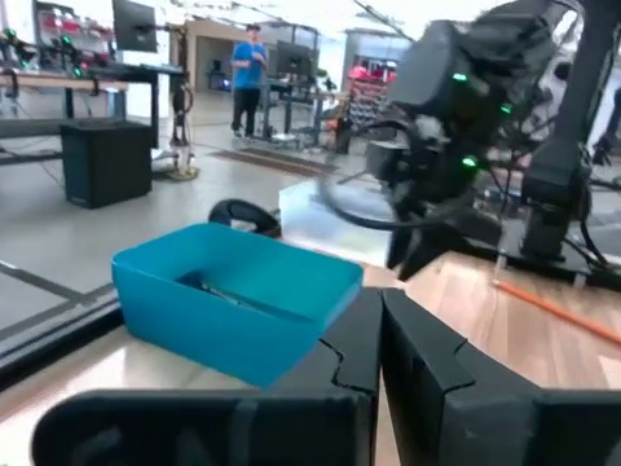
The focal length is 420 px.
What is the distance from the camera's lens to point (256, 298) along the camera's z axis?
436 millimetres

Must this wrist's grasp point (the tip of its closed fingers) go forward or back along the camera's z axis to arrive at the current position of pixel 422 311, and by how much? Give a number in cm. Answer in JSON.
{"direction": "back", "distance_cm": 2.1}

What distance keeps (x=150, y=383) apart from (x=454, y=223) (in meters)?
0.272

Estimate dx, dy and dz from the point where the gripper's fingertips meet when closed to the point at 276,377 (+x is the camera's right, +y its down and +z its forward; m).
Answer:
(-0.044, 0.085, 0.199)

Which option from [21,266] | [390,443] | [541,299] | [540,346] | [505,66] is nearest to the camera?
[390,443]

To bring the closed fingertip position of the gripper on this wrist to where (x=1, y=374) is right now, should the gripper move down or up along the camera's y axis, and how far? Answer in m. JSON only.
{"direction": "down", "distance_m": 0.073}

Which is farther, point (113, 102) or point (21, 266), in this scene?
point (113, 102)

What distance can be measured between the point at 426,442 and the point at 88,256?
2.689 m

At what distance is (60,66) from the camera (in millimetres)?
3606

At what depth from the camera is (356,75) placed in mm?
5037

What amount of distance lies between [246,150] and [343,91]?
55.27 inches

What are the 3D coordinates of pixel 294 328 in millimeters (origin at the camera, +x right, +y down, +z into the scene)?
(-10, 64, 285)

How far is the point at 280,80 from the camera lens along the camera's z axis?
5.141m

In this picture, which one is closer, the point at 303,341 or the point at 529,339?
the point at 303,341

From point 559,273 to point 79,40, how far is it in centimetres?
435.5

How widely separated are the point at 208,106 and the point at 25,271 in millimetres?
3657

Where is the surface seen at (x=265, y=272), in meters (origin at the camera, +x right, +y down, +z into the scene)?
(-0.044, 0.040, 0.428)

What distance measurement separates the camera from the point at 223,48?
5186 millimetres

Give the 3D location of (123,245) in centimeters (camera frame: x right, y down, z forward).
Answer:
(-112.2, 7.5, 263.3)

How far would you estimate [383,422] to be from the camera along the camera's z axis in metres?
0.294

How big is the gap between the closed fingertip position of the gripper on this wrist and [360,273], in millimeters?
272

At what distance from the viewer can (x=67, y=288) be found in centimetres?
210.7

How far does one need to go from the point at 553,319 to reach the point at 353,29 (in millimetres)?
5090

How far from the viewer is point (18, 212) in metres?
2.952

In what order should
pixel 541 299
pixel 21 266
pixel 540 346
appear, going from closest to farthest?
pixel 540 346
pixel 541 299
pixel 21 266

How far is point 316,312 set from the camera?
1.340 feet

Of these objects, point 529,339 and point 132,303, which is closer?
point 132,303
